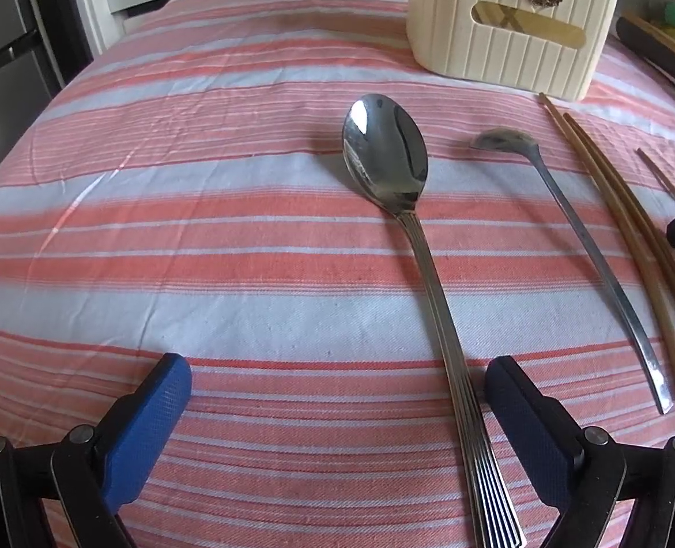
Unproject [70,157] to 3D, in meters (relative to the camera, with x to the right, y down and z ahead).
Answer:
(-0.183, -0.077, 0.183)

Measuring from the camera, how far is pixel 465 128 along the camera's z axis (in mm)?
187

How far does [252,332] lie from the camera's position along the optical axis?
0.390ft

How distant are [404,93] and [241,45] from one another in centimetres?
16.4

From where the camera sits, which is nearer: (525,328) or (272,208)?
(525,328)

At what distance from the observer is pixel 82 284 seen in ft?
0.420

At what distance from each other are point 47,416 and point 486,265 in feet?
0.605

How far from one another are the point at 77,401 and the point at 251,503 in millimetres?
74

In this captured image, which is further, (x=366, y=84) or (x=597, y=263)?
(x=366, y=84)

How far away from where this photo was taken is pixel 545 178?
0.539 ft

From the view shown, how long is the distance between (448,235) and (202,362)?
0.350ft

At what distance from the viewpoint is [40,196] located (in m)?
0.163

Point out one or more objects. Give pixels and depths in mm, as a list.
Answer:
- smaller steel spoon [589, 242]: 139 mm
- large ribbed steel spoon [419, 246]: 139 mm

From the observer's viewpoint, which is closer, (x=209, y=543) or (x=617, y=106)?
(x=209, y=543)

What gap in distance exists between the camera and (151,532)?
7.7cm

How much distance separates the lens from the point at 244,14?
1.092ft

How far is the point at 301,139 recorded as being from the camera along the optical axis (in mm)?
178

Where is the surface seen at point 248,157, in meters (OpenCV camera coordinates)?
(-0.046, -0.060, 0.172)
